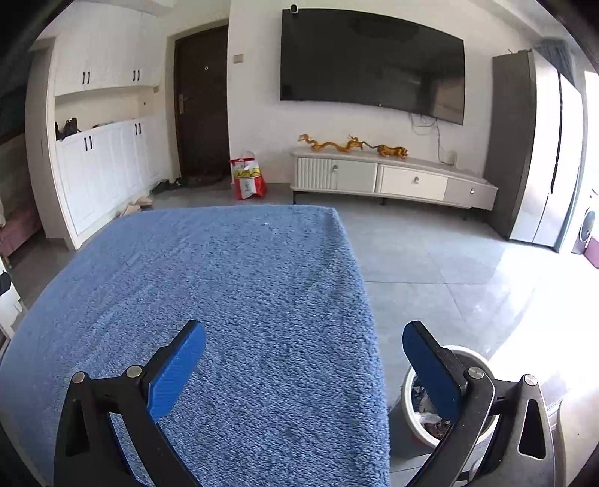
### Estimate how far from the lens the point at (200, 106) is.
2.09 metres.

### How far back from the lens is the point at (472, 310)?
0.82 metres.

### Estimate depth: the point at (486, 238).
1.40 metres.

